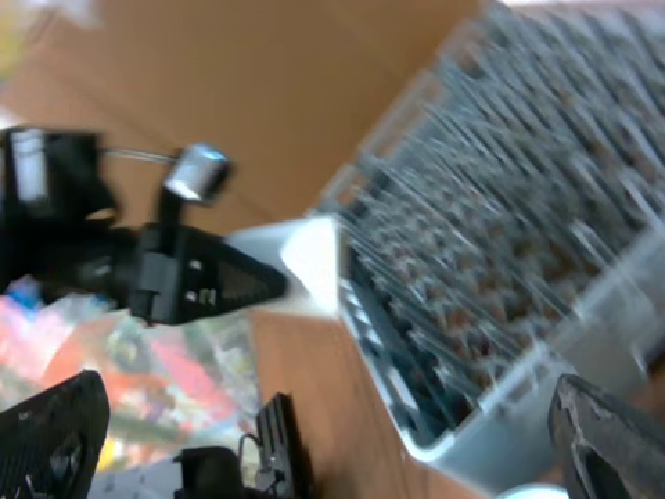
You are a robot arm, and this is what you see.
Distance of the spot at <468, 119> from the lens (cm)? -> 67 cm
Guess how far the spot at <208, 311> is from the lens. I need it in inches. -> 12 in
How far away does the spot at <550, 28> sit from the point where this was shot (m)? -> 0.57 m
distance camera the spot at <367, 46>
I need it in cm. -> 84 cm
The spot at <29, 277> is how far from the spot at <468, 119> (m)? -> 0.59 m
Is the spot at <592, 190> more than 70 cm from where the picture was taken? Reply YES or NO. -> NO
